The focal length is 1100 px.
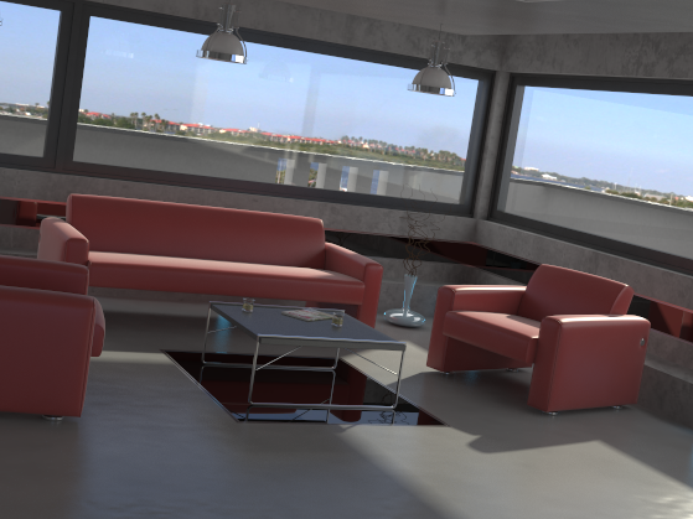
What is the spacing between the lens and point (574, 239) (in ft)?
32.6

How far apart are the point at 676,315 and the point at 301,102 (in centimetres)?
389

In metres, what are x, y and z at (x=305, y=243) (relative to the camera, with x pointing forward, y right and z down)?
(9.44, -0.35, -0.14)

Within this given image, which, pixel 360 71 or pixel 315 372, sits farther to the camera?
pixel 360 71

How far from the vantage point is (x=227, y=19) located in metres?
8.00

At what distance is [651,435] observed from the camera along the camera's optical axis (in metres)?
7.44

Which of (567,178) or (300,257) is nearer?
(300,257)

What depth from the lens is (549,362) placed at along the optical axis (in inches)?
293

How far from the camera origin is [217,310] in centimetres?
729

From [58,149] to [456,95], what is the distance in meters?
3.99

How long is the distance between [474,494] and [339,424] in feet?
3.77

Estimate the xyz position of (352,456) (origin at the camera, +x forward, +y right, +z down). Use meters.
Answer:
(5.97, 0.03, 1.06)

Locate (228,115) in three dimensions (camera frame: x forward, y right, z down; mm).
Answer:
(9981, -1078, -1316)

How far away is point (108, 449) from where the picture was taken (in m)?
5.45

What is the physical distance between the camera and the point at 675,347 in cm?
856

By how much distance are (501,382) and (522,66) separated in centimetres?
363

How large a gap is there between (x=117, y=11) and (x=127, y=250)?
2.17 m

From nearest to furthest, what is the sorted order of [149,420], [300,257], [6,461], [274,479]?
[6,461] → [274,479] → [149,420] → [300,257]

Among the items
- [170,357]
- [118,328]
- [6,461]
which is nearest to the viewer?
[6,461]

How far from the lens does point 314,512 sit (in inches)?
199

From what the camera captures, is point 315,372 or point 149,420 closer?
point 149,420

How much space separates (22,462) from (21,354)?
711 millimetres

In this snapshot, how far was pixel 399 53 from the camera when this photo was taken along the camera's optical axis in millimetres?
10493
